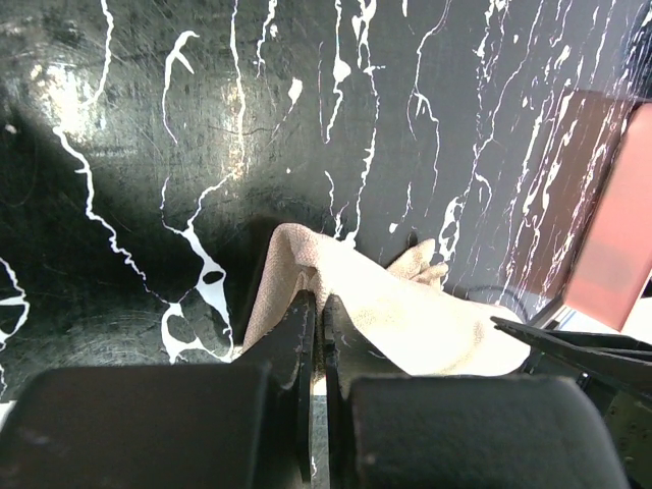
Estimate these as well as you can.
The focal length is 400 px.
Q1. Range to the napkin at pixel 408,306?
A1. 20.6 centimetres

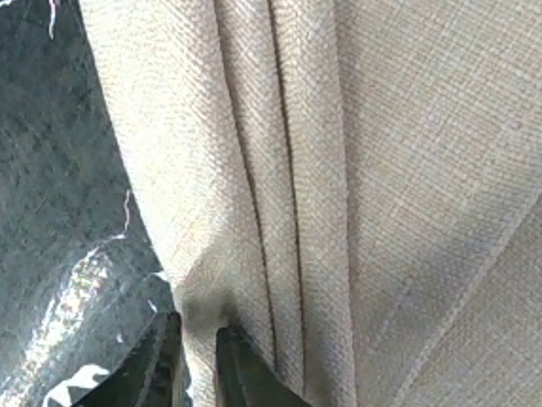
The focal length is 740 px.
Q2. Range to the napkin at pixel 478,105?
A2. 11.8 centimetres

